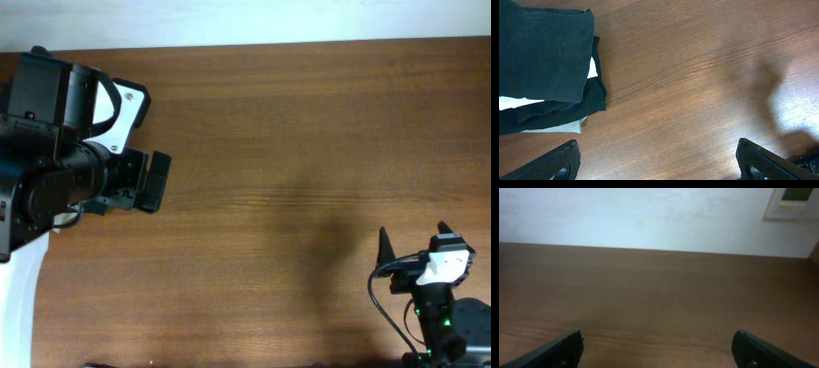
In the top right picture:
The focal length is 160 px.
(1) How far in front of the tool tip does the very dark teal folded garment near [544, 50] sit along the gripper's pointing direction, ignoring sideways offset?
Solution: approx. 10.9 in
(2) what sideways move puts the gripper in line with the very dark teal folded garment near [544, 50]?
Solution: left: 9.8 in
